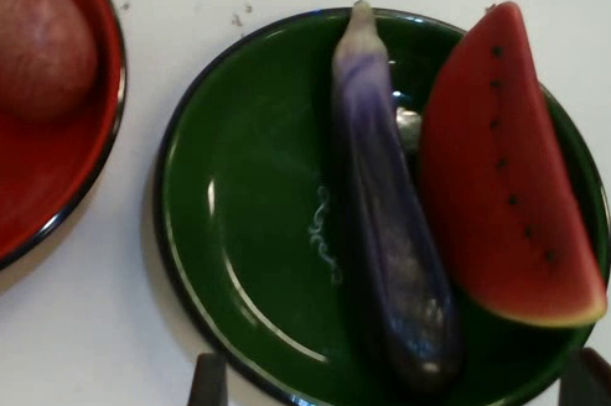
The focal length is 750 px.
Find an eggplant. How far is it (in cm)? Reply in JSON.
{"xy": [391, 220], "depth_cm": 35.3}
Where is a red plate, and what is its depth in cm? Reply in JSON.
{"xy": [92, 164], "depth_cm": 35.0}
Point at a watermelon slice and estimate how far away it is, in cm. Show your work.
Pixel: (506, 175)
Edges: (453, 49), (539, 325)
Size in the image = sqrt((539 - 453)^2 + (325 - 49)^2) = 289 px
True size: about 14.2 cm
Distance = focal length * true size / size in the image = 750 * 14.2 / 289 = 36.9 cm
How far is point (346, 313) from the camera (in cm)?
37.4
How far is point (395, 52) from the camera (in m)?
0.419
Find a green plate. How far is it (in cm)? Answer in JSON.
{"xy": [241, 245], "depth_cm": 38.1}
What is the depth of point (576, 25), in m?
0.464
